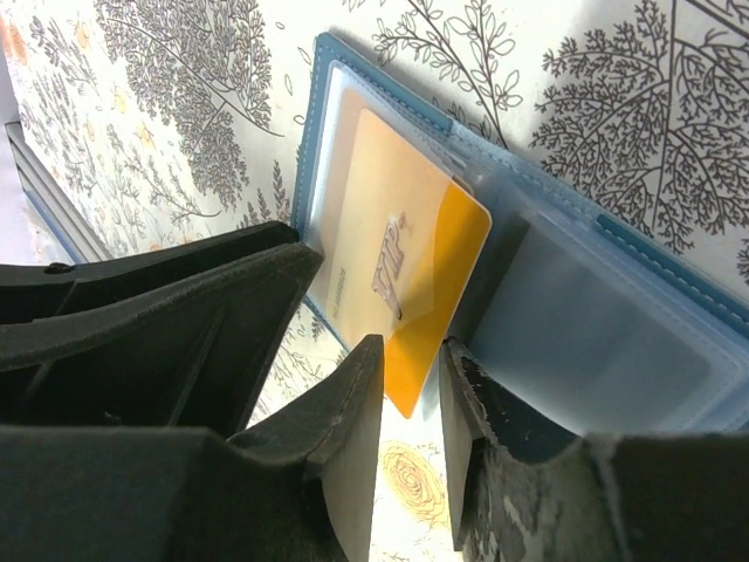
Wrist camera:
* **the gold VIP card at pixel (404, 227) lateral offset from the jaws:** Left: 0.002 metres
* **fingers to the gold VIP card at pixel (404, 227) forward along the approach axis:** 0.023 metres
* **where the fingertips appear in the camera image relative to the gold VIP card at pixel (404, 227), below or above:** Below
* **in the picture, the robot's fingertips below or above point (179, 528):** Above
